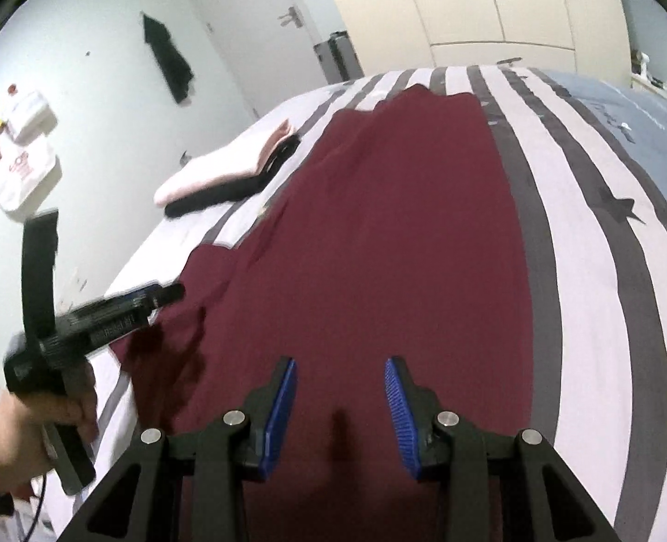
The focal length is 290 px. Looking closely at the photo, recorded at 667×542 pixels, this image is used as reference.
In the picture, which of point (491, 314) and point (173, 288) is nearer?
point (491, 314)

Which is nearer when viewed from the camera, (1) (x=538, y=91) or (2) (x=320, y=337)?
(2) (x=320, y=337)

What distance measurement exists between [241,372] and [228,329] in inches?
1.93

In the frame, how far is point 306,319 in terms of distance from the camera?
0.215 meters

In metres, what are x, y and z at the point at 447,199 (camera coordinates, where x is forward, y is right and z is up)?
(0.252, 0.107, 0.069)

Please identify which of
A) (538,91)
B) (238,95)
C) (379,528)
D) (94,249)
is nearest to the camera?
(379,528)

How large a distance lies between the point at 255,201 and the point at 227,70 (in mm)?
2361

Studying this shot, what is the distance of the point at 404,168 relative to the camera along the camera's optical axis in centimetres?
30.8

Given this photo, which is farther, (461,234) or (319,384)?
(461,234)

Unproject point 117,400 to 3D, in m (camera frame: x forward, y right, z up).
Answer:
(0.243, -0.260, -0.148)

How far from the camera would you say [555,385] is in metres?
0.122

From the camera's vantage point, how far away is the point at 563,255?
0.175 m

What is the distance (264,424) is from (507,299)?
0.171 meters

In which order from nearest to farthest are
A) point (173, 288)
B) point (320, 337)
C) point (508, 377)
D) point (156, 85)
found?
point (508, 377) → point (320, 337) → point (173, 288) → point (156, 85)

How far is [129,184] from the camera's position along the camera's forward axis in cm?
142.7

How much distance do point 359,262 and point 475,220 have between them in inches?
4.28

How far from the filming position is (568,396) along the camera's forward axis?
0.372ft

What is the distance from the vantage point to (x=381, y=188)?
0.297 m

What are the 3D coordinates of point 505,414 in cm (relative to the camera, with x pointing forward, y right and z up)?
(12.3, 9.6, -7.8)

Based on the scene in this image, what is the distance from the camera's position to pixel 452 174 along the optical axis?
0.902 feet

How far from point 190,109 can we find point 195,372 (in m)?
2.239

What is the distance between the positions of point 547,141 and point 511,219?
205 millimetres

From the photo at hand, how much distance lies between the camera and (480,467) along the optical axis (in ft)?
0.163
